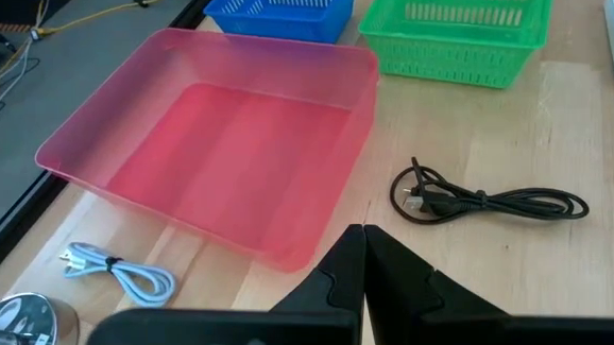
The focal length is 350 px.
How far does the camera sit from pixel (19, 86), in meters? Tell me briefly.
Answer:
The distance from the camera to pixel (19, 86) is 2.287 m.
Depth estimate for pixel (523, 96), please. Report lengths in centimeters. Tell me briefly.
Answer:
The distance between the lens and pixel (523, 96) is 30.4 cm.
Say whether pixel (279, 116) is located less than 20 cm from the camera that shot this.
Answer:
no
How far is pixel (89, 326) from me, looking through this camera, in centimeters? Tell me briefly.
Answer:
From the viewpoint of this photo, pixel (89, 326) is 27.2 cm away.
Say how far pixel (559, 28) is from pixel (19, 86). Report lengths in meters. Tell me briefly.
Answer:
The estimated distance from pixel (19, 86) to pixel (559, 28) is 2.895 m.
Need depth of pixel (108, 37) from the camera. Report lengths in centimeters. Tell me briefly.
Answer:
The z-distance from the camera to pixel (108, 37) is 240.6 cm.
